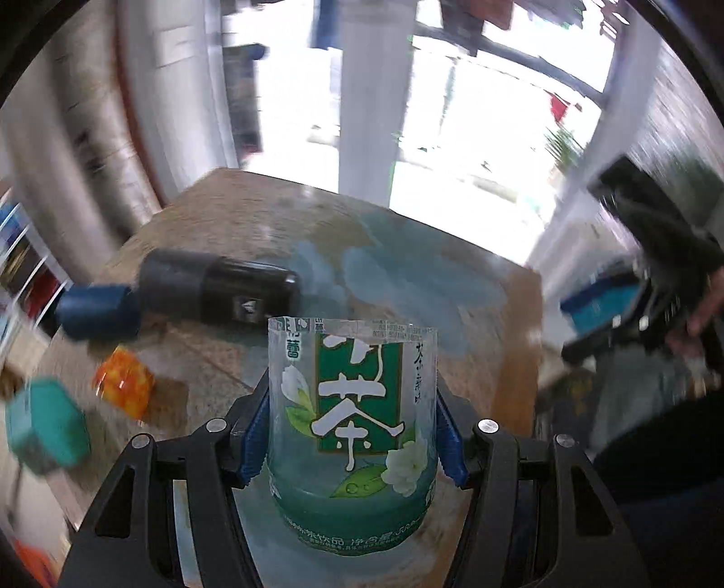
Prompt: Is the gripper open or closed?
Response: The gripper is partly open, with its fingers around a cut-off plastic container.

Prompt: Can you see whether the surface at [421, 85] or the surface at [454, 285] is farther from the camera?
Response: surface at [421, 85]

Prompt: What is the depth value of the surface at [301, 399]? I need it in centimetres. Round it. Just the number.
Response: 8

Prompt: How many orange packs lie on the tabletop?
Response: Just one

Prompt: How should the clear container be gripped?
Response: Gently, so the thin plastic doesn't crush

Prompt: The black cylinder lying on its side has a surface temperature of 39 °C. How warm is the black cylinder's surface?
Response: Its surface is at 39 °C.

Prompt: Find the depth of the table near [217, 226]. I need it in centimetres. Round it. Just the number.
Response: 38

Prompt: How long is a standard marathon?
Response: A standard marathon is 42.195 kilometres long.

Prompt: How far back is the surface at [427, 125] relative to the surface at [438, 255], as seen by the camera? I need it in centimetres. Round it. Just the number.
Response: 143

